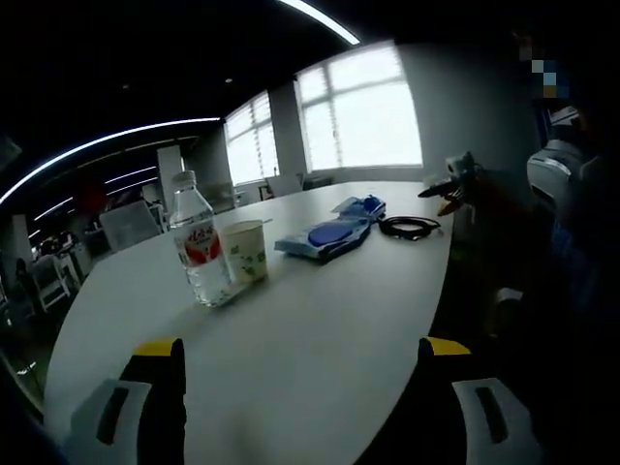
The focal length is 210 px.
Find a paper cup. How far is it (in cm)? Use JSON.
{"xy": [244, 252], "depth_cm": 27.8}
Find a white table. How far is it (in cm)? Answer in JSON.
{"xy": [320, 321], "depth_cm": 20.9}
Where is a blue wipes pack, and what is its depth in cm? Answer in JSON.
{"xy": [318, 237], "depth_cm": 40.7}
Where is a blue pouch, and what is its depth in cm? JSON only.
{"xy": [358, 206], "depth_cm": 52.5}
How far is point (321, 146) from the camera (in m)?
2.866
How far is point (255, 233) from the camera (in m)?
0.282
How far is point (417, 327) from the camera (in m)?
0.171
